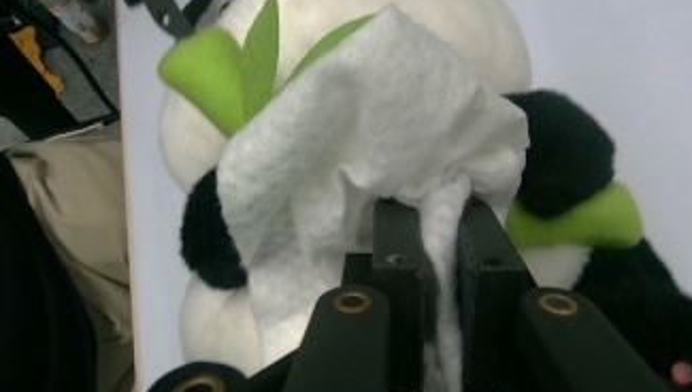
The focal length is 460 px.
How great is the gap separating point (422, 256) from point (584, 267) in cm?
5.3

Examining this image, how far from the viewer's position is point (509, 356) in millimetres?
73

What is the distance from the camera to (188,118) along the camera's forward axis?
15.0 centimetres

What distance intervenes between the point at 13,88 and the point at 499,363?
559mm

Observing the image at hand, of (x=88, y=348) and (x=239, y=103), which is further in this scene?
(x=88, y=348)

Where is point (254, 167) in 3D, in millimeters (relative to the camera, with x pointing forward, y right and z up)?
(91, -17, 6)

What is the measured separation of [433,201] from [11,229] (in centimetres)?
33.6

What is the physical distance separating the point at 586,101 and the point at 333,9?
16.4 cm

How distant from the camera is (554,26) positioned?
0.792 feet

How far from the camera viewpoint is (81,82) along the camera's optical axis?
1.138 metres

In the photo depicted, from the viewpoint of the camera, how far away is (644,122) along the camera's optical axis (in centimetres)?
21.7

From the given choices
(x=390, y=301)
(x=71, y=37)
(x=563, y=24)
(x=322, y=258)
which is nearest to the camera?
(x=390, y=301)

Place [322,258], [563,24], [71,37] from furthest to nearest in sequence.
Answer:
[71,37] > [563,24] > [322,258]

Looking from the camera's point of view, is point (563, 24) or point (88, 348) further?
point (88, 348)

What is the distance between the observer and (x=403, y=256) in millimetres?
77

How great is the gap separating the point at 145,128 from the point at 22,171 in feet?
0.608

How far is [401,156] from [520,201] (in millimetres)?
37

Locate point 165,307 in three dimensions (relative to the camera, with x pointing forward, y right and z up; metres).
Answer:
(0.224, -0.084, -0.052)

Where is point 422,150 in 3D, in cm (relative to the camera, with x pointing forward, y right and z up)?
(9.3, 1.6, 0.9)

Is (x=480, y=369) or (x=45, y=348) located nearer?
(x=480, y=369)

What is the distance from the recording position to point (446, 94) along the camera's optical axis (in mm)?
90

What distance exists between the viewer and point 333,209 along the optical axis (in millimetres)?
95

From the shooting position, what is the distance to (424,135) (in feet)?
0.301
